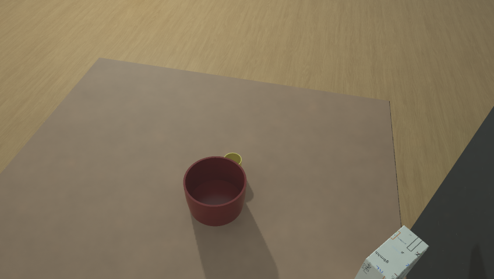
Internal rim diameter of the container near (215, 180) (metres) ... 0.091
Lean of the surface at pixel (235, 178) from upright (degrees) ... 4
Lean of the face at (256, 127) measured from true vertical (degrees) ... 90
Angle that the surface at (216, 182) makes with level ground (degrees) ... 2
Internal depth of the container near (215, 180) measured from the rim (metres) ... 0.055
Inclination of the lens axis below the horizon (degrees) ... 46
